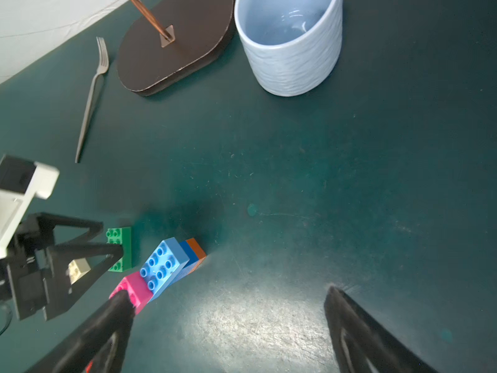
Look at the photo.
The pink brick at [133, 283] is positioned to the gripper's left.
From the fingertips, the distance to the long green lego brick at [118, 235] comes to 0.299 m.
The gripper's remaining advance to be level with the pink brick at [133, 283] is 0.097 m.
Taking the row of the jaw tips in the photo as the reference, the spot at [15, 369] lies below it.
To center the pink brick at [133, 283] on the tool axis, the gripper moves 0.101 m left and 0.107 m down.
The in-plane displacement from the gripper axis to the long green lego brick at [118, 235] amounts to 0.172 m left and 0.134 m down.
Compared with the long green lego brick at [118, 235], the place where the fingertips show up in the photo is lower.
